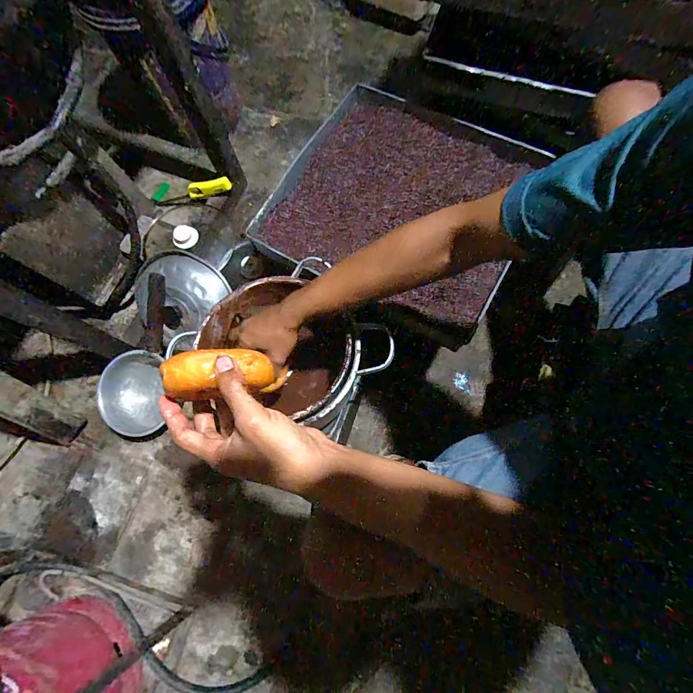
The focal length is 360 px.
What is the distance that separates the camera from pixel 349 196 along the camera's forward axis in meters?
0.739

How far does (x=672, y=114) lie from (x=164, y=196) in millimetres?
1158

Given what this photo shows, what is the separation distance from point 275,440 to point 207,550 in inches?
26.35

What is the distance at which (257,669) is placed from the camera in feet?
2.340

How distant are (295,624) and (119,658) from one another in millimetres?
323

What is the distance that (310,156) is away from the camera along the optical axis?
746 mm

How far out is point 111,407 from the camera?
83.5cm

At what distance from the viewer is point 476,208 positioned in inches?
15.32

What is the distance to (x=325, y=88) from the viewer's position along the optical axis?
1064mm

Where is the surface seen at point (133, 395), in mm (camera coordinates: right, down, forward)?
(-510, 116, 865)

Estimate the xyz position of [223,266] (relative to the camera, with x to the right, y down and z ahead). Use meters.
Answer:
(-0.290, -0.188, 0.853)

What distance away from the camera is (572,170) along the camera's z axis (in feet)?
0.951

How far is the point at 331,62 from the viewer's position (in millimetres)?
1084

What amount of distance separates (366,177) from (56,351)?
2.902 ft

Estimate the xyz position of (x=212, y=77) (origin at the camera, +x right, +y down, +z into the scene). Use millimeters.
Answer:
(-352, -702, 947)

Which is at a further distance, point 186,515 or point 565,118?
point 186,515

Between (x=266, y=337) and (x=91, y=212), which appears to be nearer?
(x=266, y=337)

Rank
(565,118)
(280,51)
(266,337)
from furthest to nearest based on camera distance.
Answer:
(280,51) → (565,118) → (266,337)

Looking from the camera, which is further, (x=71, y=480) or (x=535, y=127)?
(x=71, y=480)

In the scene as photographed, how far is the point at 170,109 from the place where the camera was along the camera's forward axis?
3.134ft

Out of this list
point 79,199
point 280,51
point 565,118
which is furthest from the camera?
point 280,51

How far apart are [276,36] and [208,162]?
1.428 feet

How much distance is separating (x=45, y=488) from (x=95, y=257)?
20.87 inches
